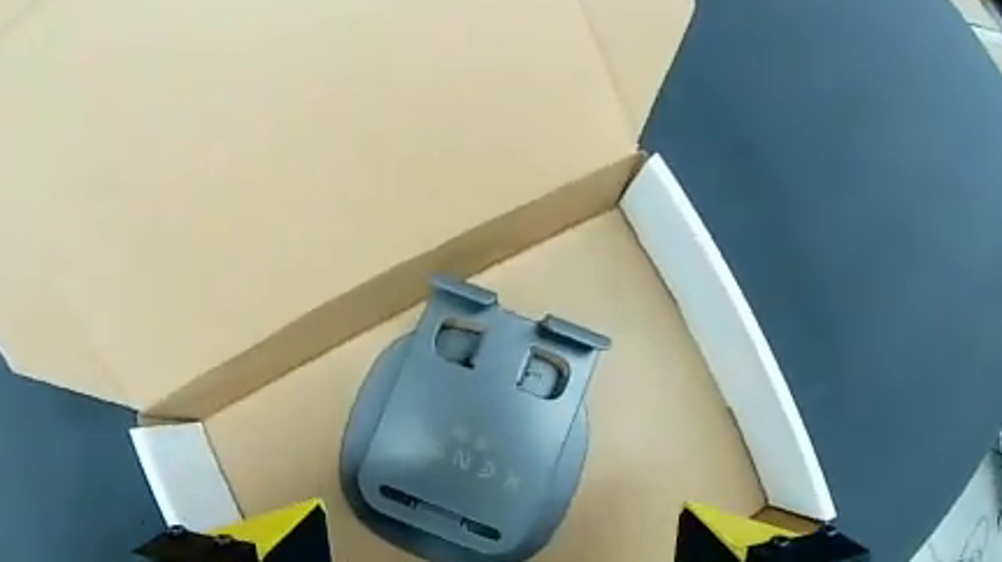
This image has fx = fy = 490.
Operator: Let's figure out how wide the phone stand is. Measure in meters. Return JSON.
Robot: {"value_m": 0.082}
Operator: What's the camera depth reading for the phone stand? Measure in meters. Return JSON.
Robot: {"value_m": 0.144}
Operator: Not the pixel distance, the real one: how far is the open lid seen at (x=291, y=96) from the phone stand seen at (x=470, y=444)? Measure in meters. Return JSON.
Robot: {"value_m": 0.112}
